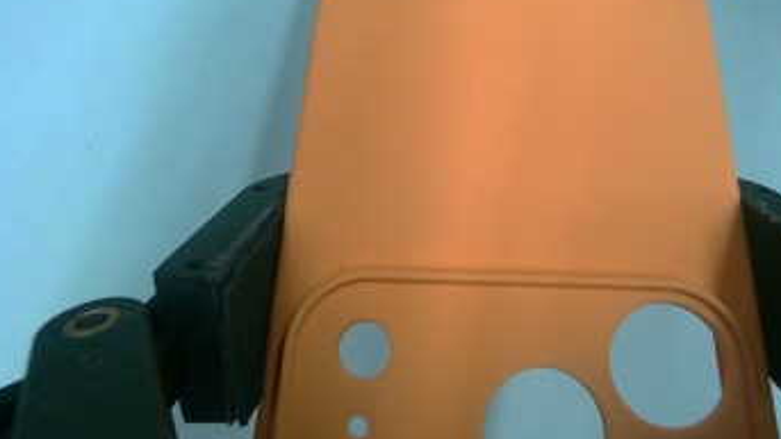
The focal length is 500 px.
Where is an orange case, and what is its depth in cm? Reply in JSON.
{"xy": [513, 201], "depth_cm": 8.1}
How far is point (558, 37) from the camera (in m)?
0.090
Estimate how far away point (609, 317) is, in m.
0.076
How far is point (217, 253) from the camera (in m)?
0.065
